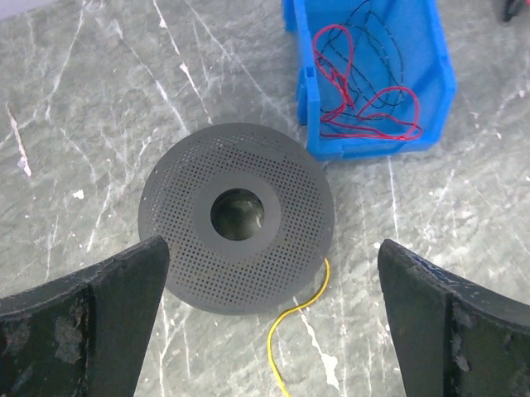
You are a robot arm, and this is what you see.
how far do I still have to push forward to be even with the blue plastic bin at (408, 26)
About 34.3cm.
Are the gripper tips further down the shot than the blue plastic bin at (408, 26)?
Yes.
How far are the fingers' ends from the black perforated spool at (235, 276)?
That's about 21.6cm.
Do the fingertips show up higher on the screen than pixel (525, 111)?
No.
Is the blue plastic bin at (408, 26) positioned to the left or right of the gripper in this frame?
It's right for the blue plastic bin at (408, 26).
